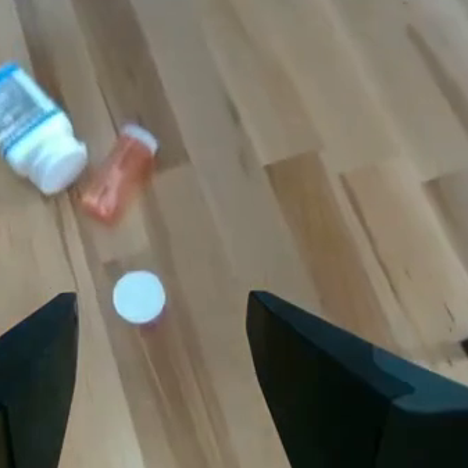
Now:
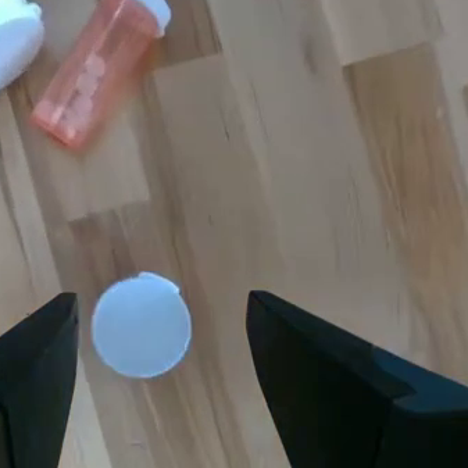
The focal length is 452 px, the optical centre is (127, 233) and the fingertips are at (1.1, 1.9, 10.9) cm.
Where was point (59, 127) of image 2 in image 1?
[97, 208]
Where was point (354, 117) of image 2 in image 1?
[273, 195]
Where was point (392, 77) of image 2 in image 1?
[295, 171]
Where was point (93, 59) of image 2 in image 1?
[115, 170]
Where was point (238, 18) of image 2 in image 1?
[198, 144]
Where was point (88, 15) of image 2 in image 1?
[111, 147]
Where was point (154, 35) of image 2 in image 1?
[149, 156]
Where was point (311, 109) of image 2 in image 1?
[246, 191]
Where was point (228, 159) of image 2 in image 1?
[198, 223]
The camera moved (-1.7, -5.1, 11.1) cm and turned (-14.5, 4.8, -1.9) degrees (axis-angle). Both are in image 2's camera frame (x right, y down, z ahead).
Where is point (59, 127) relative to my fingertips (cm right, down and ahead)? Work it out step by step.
Match in image 1: (97, 208)
Lens distortion: small
Corrected for the turn = (97, 208) rotated by (14.5, -4.8, 1.9) degrees = (59, 86)
Shift in y = 86 - 127 = -41 px
Pixels from centre = 86 - 233 = -147 px
Depth = (focal length × move down - pixels from centre × move ahead) / shift = (452 × (-5.1) - (-147) × 11.1) / (-41) = (-2305.2 - (-1631.7)) / (-41) = -673.5 / (-41) = 16.4 cm
Right of the camera = (x - centre x) × depth / focal length = (59 - 127) × 16.4 / 452 = -2.5 cm
Down from the camera = (y - centre y) × depth / focal length = (127 - 233) × 16.4 / 452 = -3.8 cm
From the fingertips = (right, down, depth) - fingertips = (-2.5, -3.8, 16.4) - (1.1, 1.9, 10.9) = (-3.6, -5.7, 5.5) cm
Would the fingertips close on that exact spot? no
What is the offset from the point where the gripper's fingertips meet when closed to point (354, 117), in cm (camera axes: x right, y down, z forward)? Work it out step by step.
Match in image 1: (273, 195)
Lens distortion: small
Corrected for the turn = (273, 195) rotated by (14.5, -4.8, 1.9) degrees = (242, 82)
Shift in x = 242 - 354 = -112 px
Pixels from centre = 242 - 127 = 115 px
Depth = (focal length × move right - pixels from centre × move ahead) / shift = (452 × (-1.7) - 115 × 11.1) / (-112) = (-768.4 - 1276.5) / (-112) = -2044.9 / (-112) = 18.3 cm
Right of the camera = (x - centre x) × depth / focal length = (354 - 127) × 18.3 / 452 = 9.2 cm
Down from the camera = (y - centre y) × depth / focal length = (117 - 233) × 18.3 / 452 = -4.7 cm
From the fingertips = (right, down, depth) - fingertips = (9.2, -4.7, 18.3) - (1.1, 1.9, 10.9) = (8.1, -6.6, 7.4) cm
Would the fingertips close on that exact spot? no
